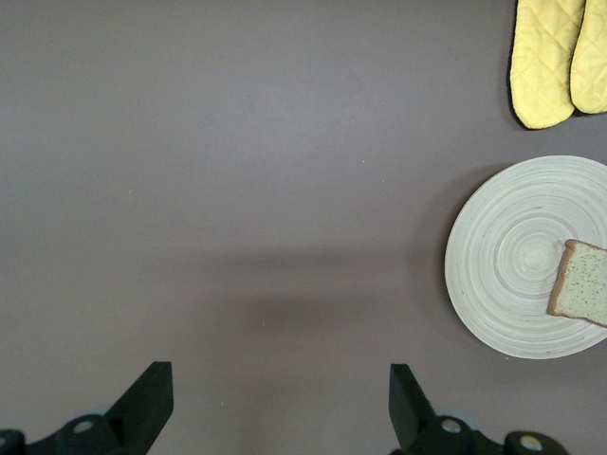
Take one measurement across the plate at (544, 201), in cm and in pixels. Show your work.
Physical size ≈ 29.1 cm
Edge pixels: (525, 161), (525, 357)
Size in the image = 357 − 161 = 196 px
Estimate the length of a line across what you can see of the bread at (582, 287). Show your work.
Physical size ≈ 11.1 cm
Edge pixels: (576, 318), (592, 246)
Size in the image = √((592 − 576)² + (318 − 246)²) = 74 px
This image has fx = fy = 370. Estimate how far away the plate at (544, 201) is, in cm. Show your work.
Depth = focal length × physical size ÷ size in the image = 370 × 29.1 ÷ 196 = 54.9 cm
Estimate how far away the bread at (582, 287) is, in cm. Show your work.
Depth = focal length × physical size ÷ size in the image = 370 × 11.1 ÷ 74 = 55.5 cm
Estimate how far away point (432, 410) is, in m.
0.114
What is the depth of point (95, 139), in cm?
52.5
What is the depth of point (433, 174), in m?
0.535
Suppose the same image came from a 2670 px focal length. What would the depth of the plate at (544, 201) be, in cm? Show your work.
Depth = focal length × physical size ÷ size in the image = 2670 × 29.1 ÷ 196 = 396.4 cm
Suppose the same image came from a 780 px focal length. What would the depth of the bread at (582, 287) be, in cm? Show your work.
Depth = focal length × physical size ÷ size in the image = 780 × 11.1 ÷ 74 = 117.0 cm
